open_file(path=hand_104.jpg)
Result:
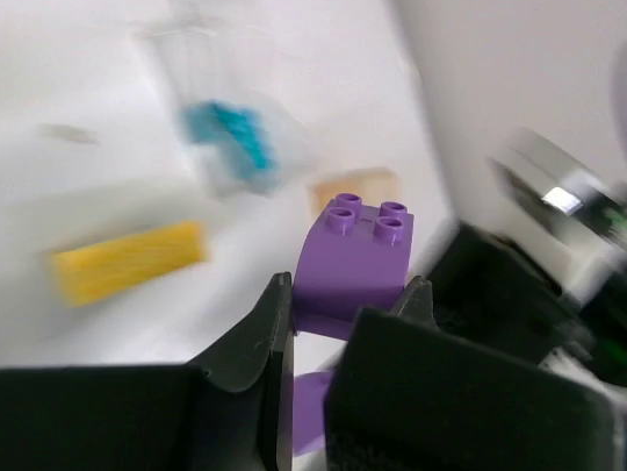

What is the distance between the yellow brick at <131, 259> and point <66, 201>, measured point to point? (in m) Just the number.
0.081
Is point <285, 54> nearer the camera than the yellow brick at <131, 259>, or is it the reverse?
yellow brick at <131, 259>
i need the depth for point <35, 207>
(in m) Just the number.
0.306
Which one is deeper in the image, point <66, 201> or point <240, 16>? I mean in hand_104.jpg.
point <240, 16>
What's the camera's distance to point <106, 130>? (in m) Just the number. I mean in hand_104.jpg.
0.345
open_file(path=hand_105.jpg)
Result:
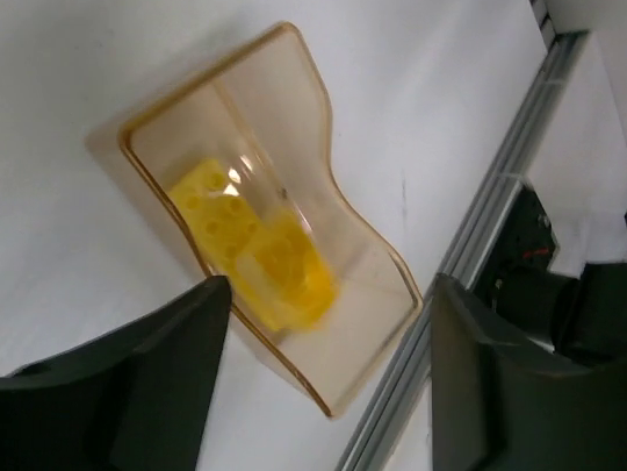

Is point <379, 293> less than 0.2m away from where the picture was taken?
No
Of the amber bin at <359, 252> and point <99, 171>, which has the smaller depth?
point <99, 171>
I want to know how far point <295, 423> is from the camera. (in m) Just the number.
0.290
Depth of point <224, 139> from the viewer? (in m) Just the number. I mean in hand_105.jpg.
0.230
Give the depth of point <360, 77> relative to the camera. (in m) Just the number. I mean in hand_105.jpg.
0.281
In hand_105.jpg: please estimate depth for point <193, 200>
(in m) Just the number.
0.219
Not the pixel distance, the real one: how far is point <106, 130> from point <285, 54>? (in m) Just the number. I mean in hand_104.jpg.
0.226
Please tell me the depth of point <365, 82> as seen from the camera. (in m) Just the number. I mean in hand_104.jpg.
0.599
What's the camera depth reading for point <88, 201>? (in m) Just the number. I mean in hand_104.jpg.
0.331
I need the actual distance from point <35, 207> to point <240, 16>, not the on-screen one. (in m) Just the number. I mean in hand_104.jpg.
0.268
